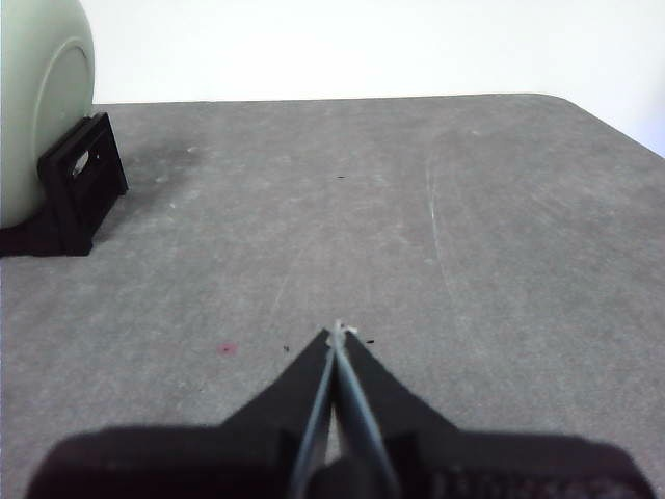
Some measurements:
point (x=53, y=132) z distance from camera (cm) = 35.4
point (x=83, y=247) depth estimate (cm) = 37.0
point (x=272, y=221) depth value (cm) = 41.9
greater camera distance (point (x=101, y=346), point (x=490, y=258)) = point (x=490, y=258)
point (x=386, y=390) z-depth (cm) = 9.3
camera-to-point (x=312, y=293) distance (cm) = 33.5
distance between point (x=490, y=258) and point (x=101, y=346) (cm) = 28.4
